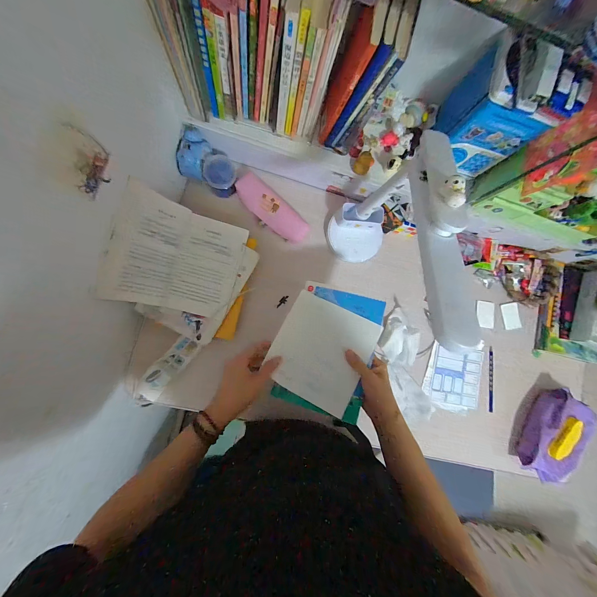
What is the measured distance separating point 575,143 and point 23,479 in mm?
942

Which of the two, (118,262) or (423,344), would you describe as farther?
(423,344)

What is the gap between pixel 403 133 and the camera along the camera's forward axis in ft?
1.764

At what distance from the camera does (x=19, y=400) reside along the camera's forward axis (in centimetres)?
30.5

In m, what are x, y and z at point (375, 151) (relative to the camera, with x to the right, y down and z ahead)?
(0.167, -0.317, 0.541)

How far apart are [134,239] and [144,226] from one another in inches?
1.18

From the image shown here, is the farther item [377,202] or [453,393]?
[453,393]

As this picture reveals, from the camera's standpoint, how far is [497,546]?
1217 millimetres

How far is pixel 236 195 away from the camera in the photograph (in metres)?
0.595

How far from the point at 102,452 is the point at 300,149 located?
73.8 centimetres

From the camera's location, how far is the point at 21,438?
0.326 meters

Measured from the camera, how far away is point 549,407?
651 millimetres

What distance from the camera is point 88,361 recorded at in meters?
0.418

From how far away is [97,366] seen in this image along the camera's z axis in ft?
1.454

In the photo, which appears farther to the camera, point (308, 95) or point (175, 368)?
point (175, 368)

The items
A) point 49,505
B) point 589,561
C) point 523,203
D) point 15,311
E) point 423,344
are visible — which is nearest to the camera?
point 15,311

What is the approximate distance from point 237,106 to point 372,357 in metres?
0.532

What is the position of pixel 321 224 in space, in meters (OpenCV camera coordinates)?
(0.059, -0.191, 0.648)

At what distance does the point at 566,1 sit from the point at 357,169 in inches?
12.13

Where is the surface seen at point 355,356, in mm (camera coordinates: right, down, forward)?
(107, 108, 467)

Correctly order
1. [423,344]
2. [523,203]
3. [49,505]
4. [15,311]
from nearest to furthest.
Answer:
[15,311]
[49,505]
[523,203]
[423,344]

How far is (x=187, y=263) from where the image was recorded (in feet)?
1.678

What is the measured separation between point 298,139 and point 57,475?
73.9cm
